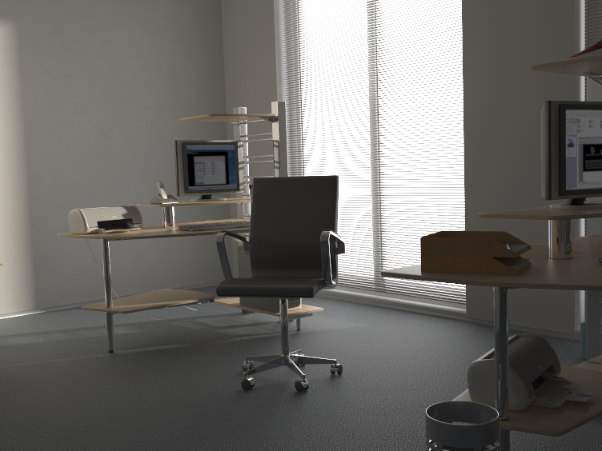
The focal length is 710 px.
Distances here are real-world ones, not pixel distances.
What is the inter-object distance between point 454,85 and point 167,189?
9.41 ft

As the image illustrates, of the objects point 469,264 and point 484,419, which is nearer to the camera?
point 484,419

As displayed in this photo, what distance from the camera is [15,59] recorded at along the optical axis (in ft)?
18.4

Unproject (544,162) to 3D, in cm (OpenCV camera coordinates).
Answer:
(93, -24, 271)

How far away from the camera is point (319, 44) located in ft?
19.5

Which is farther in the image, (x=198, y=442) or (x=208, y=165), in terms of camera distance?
(x=208, y=165)

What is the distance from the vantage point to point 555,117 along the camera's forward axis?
268 centimetres

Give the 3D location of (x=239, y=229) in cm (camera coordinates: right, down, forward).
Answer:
(-38, 2, 437)

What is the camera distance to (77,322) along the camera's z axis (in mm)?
5316

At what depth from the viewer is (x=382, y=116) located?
5.60 metres

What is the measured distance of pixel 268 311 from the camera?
4788 mm

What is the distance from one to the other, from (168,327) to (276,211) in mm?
1618

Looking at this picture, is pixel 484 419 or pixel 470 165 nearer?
pixel 484 419

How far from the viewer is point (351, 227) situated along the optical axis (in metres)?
5.79

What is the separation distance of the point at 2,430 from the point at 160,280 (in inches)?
136

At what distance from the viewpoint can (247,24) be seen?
6536mm

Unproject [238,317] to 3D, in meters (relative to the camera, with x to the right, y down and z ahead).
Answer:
(-0.47, 0.69, 5.28)

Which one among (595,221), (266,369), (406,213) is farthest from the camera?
(406,213)

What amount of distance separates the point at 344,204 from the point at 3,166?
2715 mm

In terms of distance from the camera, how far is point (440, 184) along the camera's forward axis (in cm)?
506

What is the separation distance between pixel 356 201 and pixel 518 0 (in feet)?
6.89

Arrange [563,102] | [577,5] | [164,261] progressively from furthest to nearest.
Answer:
[164,261], [577,5], [563,102]

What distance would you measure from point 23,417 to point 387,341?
7.03 ft
